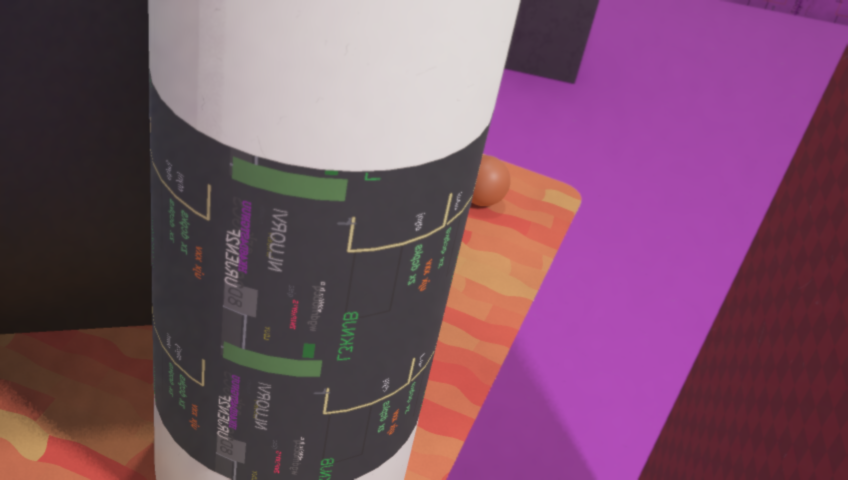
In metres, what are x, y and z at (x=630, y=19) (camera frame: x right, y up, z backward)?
(0.587, 0.627, -2.678)

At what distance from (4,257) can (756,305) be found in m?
0.750

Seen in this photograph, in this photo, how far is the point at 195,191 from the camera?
0.223 m

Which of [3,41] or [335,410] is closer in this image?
[335,410]

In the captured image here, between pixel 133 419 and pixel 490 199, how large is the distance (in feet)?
0.680

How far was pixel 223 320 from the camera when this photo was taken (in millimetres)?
242

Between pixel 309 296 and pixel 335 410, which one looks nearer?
pixel 309 296

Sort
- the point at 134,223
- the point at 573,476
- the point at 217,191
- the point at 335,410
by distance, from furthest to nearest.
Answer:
the point at 573,476 → the point at 134,223 → the point at 335,410 → the point at 217,191

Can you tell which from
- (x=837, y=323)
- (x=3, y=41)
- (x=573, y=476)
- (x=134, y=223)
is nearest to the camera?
(x=3, y=41)

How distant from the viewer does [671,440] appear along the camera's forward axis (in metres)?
1.098

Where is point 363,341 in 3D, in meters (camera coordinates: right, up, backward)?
(-0.016, -0.027, -0.247)

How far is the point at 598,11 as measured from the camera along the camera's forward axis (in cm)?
268.5

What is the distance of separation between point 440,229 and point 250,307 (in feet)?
0.169

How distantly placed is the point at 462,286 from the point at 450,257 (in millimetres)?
175

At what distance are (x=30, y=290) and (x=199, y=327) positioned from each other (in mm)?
135

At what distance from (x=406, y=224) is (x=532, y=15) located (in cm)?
206.4

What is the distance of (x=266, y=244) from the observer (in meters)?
0.223

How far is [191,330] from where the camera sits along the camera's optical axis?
0.251 meters

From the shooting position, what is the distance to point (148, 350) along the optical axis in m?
0.367

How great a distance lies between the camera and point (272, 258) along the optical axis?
0.225 meters

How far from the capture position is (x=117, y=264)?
1.161ft

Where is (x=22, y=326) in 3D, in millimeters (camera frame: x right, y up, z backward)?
(-154, -33, -361)

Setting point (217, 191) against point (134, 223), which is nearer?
point (217, 191)
